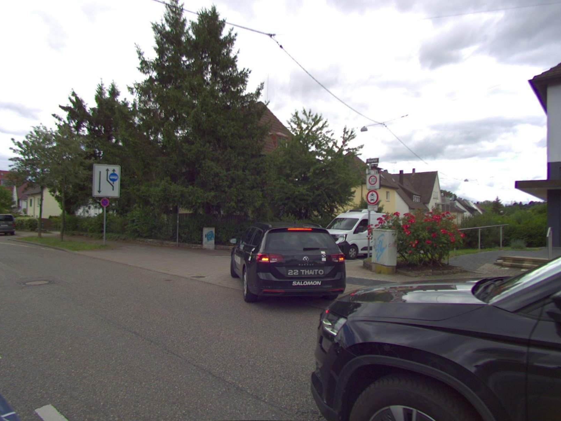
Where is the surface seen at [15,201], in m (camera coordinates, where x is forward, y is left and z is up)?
(70.90, 56.35, 1.90)

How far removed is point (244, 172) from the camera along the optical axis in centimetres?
1727

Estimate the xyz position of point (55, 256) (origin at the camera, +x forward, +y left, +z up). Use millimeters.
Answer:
(13034, 8730, -1736)

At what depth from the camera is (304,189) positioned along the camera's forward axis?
23.6 metres

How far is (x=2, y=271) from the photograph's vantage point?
8.89 m

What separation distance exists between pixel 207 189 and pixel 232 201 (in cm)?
180

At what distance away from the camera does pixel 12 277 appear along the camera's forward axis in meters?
8.03

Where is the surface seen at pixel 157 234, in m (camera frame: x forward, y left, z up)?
(18.89, 6.79, -1.30)

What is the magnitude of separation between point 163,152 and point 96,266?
1171 centimetres

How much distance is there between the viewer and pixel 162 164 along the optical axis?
17.7 meters

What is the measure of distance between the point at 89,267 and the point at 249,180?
30.5 ft

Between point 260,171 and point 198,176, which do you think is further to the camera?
point 260,171

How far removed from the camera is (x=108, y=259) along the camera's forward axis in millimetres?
12180

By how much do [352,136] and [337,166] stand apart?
3015mm

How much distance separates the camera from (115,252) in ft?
48.8

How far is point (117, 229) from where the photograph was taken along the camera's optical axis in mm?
22287

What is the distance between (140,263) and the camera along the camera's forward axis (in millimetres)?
11430

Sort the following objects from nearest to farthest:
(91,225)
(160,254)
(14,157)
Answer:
(160,254) → (14,157) → (91,225)

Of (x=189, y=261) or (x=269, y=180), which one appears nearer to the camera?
(x=189, y=261)

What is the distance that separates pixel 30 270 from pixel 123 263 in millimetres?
2793

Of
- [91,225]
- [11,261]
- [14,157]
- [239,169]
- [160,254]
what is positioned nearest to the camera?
[11,261]

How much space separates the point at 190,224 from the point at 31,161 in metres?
13.2

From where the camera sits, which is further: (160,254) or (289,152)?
(289,152)
